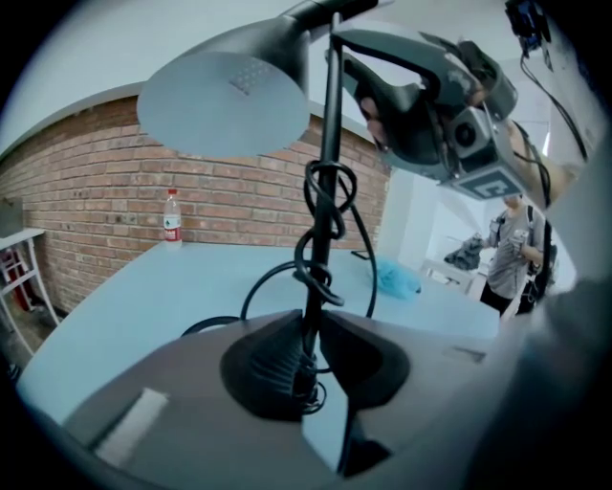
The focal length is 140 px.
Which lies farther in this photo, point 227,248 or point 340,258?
point 340,258

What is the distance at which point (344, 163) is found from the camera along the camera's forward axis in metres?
0.713

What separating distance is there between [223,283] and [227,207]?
37.5cm

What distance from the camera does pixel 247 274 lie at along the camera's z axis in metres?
0.408

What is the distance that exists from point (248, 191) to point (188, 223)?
0.978 feet

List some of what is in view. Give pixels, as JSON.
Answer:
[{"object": "black cord", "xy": [325, 201]}, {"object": "shade", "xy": [225, 90]}]

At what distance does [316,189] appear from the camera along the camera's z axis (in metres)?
0.090

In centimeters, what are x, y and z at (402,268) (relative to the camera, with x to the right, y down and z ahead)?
(34.0, 9.2, 45.5)

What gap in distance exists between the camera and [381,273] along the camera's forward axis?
45.9 centimetres

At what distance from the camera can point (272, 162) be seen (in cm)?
58.7

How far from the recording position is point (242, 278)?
377 millimetres

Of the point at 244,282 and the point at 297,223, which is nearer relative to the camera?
the point at 244,282

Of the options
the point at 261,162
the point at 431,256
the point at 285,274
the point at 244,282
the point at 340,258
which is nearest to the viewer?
the point at 244,282

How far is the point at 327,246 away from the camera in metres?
0.097

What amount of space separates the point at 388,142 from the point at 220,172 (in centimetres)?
64.2

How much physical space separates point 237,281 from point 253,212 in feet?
1.176

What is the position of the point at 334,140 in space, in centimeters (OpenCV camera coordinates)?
(1.9, -6.9, 8.5)

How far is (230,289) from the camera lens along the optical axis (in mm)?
322
